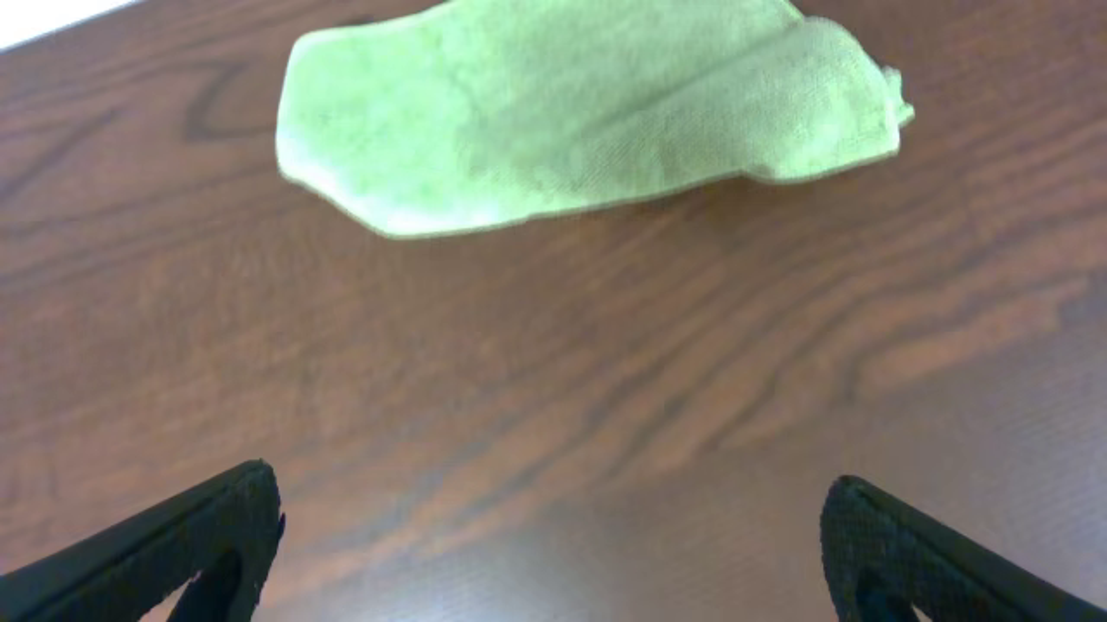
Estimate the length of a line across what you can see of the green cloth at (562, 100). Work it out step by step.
Actual size: about 28.5 cm
Opposite edges: (277, 143), (866, 55)
Size in the image = sqrt((866 - 277)^2 + (143 - 55)^2) = 596 px
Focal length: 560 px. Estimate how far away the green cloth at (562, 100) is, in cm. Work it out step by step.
Distance from the camera = focal length * actual size / size in the image = 560 * 28.5 / 596 = 26.8 cm
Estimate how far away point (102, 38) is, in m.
0.33
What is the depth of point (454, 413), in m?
0.28
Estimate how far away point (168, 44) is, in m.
0.32
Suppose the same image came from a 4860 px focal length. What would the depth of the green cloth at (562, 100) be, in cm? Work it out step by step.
Distance from the camera = focal length * actual size / size in the image = 4860 * 28.5 / 596 = 232.4 cm
